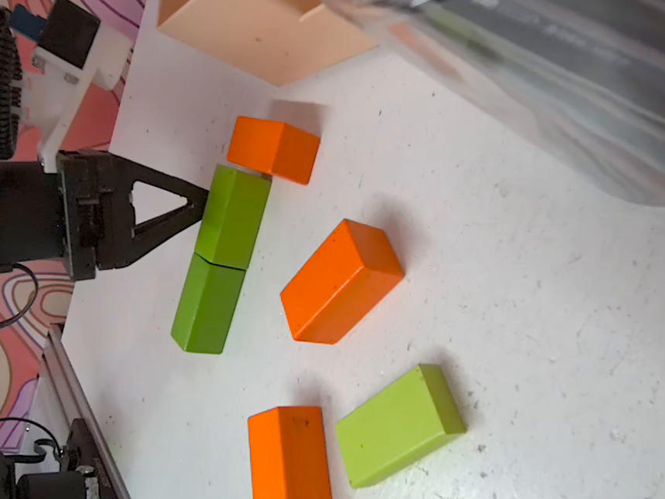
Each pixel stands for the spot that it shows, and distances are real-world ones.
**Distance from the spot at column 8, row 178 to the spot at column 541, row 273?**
28.3 centimetres

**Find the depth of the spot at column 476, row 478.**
20.9 centimetres

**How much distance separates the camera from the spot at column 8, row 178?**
29.3 centimetres

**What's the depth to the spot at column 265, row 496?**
26.1 centimetres

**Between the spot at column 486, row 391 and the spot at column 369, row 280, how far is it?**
7.0 centimetres

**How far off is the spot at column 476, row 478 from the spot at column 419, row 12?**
17.8 centimetres

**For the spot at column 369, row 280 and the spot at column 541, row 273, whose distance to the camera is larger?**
the spot at column 369, row 280

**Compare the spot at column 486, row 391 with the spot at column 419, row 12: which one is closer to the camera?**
the spot at column 419, row 12

